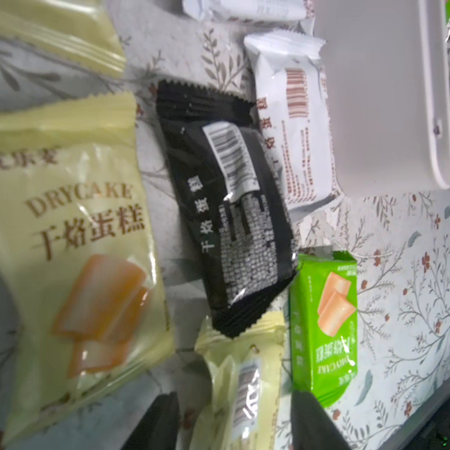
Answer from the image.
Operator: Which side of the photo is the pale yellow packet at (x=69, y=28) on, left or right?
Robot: left
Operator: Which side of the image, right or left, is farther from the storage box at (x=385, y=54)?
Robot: left
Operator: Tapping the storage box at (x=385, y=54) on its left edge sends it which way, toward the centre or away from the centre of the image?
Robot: away from the centre
